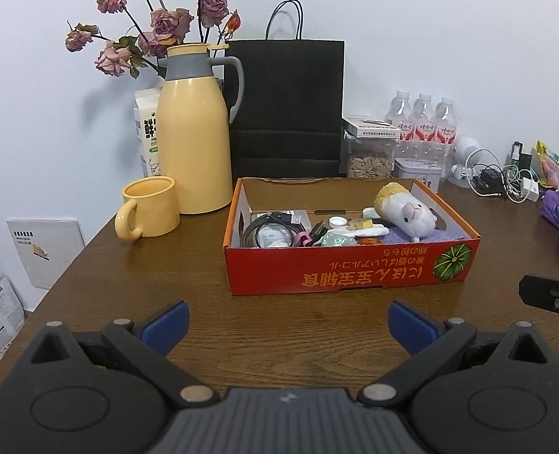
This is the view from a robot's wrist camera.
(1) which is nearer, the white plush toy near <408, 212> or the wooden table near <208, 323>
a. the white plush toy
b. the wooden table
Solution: b.
